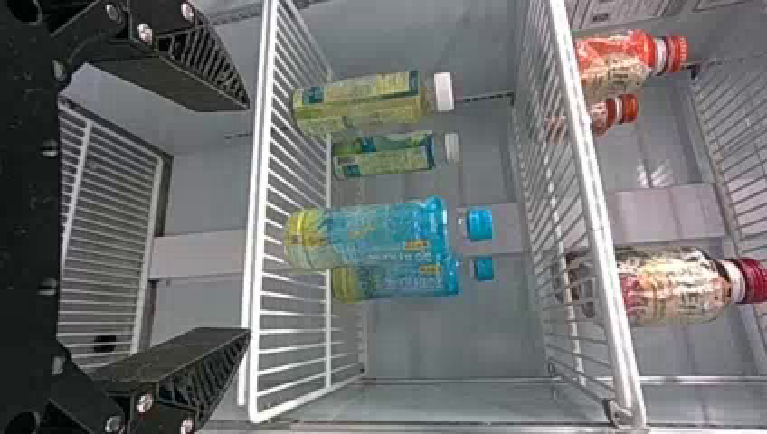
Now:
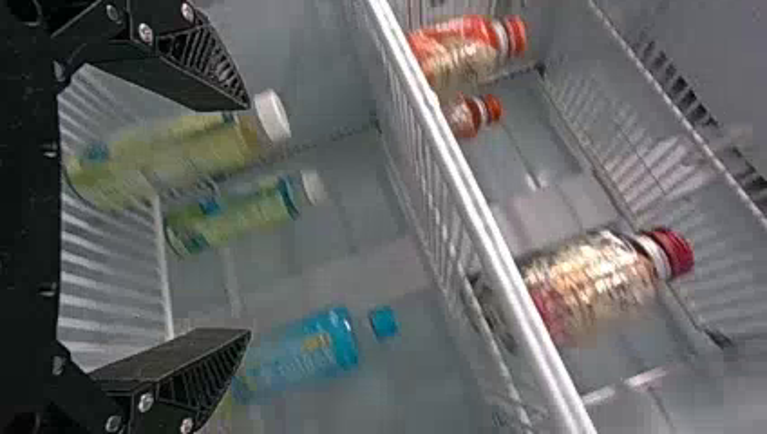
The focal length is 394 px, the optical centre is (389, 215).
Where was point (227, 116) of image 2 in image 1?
[412, 88]
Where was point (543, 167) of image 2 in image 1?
[662, 169]
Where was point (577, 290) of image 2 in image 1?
[657, 288]
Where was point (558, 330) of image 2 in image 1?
[632, 312]
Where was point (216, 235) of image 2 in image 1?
[368, 169]
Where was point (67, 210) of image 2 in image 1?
[288, 135]
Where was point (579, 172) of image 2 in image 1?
[698, 183]
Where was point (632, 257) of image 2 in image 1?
[712, 276]
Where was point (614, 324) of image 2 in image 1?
[679, 320]
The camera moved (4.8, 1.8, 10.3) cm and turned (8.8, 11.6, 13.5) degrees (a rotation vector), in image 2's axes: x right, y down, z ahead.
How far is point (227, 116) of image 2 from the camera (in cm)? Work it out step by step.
Match in image 1: (412, 88)
Lens distortion: small
With the camera's turn undone = (412, 88) rotated by (-8.8, -11.6, -13.5) degrees = (310, 158)
Disparity in x = 310 − 227 = 83 px
Pixels from centre = 310 − 389 = -79 px
Depth = (focal length × move right − pixels from centre × move ahead) ÷ disparity = (394 × 4.8 − (-79) × 10.3) ÷ 83 = (1891.2 − (-813.7)) ÷ 83 = 2704.9 ÷ 83 = 32.6 cm
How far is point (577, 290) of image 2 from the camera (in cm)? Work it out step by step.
Match in image 1: (657, 288)
Lens distortion: small
With the camera's turn undone = (657, 288) rotated by (-8.8, -11.6, -13.5) degrees = (574, 289)
Disparity in x = 574 − 577 = -3 px, too small to triangulate
Depth by eye ≈ 24.0 cm
